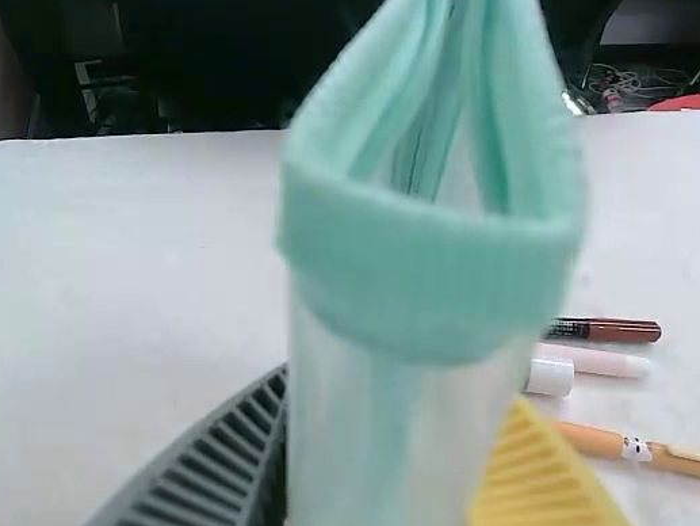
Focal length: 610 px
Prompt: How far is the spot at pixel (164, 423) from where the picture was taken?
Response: ~11.2 inches

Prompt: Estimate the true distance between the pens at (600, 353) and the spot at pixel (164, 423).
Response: ~8.5 inches

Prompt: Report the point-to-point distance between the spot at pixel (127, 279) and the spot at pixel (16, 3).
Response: ~49.6 inches

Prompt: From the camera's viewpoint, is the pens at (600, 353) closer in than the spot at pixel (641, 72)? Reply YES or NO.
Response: YES

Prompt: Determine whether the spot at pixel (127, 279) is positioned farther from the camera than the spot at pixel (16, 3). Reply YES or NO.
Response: NO

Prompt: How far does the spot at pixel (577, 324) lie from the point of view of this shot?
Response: ~12.7 inches

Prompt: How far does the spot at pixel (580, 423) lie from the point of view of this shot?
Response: ~11.1 inches

